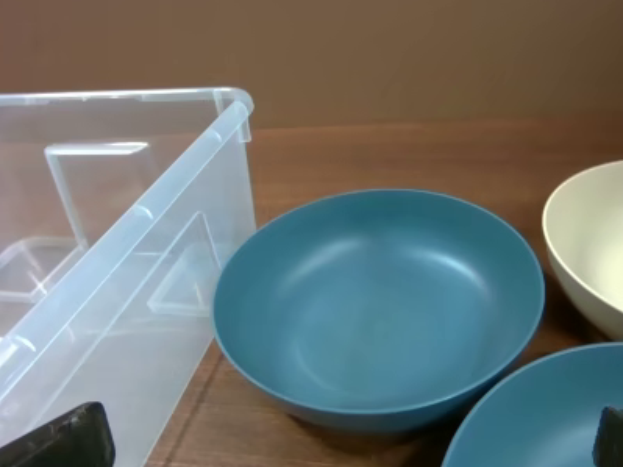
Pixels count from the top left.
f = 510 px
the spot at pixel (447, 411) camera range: 9 inches
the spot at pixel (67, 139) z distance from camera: 16 inches
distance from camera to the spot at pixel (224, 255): 14 inches
